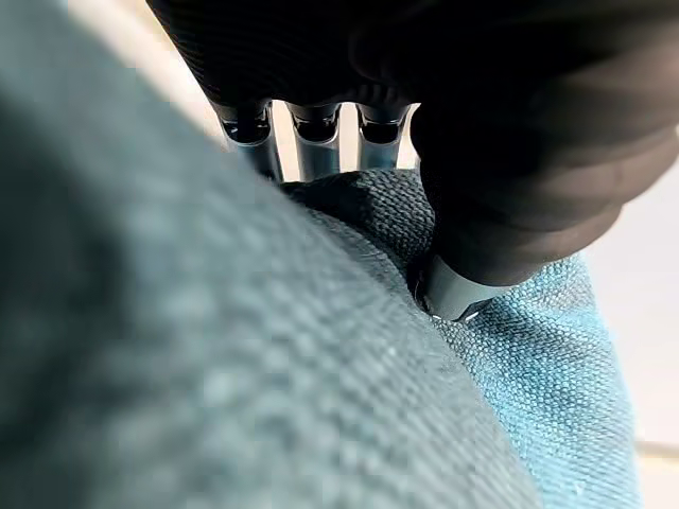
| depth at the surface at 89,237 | 1.4 inches. |
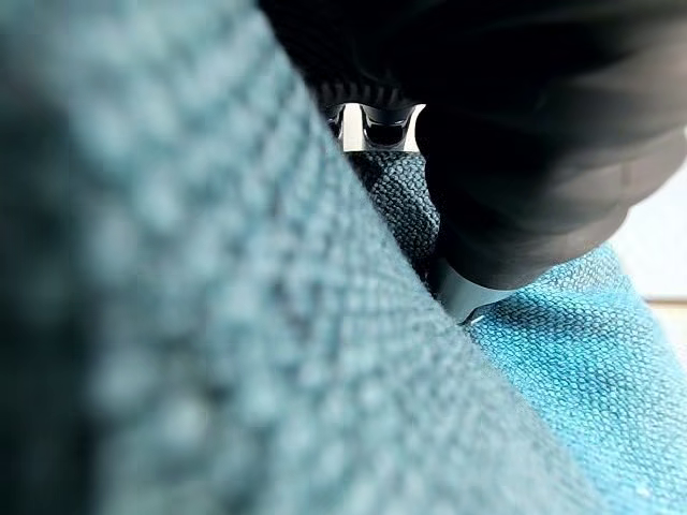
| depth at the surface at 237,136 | 1.5 inches. |
